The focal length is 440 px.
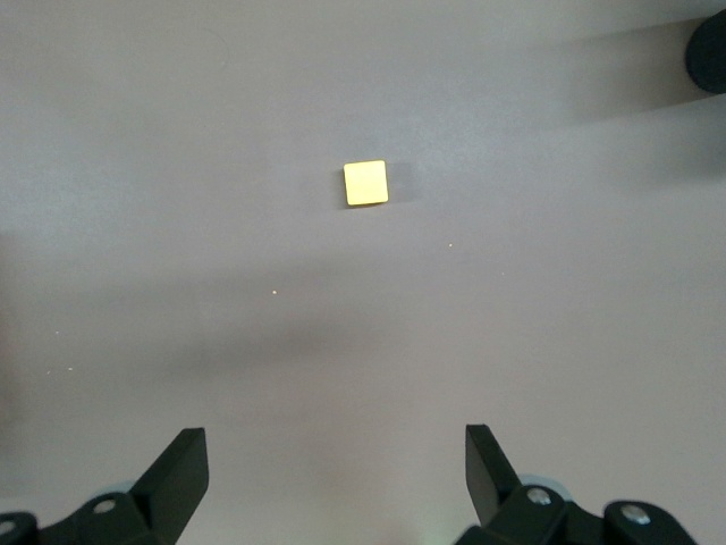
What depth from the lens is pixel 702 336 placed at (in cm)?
61.1

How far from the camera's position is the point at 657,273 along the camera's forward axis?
596 millimetres

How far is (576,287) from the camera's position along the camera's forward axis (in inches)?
23.63

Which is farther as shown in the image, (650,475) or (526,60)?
(650,475)

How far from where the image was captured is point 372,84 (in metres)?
0.56

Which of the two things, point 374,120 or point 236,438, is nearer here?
point 374,120

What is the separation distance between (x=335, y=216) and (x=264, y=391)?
0.27m

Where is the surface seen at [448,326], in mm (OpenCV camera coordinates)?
(115, 72, 610)

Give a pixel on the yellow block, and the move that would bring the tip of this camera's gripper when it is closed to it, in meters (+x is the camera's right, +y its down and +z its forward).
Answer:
(365, 182), offset (0.011, -0.172, 0.372)

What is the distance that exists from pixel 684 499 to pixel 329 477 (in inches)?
20.97

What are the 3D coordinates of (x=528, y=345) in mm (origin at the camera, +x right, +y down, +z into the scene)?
(227, 100, 614)

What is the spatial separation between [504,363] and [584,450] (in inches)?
7.25

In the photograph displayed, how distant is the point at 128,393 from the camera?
62.6 centimetres

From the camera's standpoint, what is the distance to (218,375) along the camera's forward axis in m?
0.62

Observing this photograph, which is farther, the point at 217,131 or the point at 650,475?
the point at 650,475

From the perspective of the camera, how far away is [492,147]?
0.57m

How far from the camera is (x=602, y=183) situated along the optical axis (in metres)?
0.58

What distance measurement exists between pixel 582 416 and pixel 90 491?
2.414 feet
